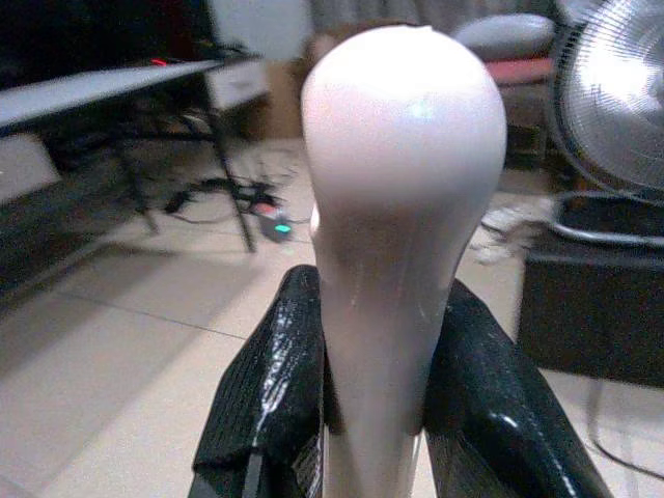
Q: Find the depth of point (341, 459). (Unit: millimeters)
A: It's about 81 mm away.
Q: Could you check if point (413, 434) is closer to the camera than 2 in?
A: no
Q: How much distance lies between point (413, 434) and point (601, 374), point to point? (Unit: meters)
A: 1.006 m or so.
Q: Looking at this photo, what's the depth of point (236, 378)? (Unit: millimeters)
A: It's roughly 63 mm from the lens.
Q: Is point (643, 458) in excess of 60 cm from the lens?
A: yes
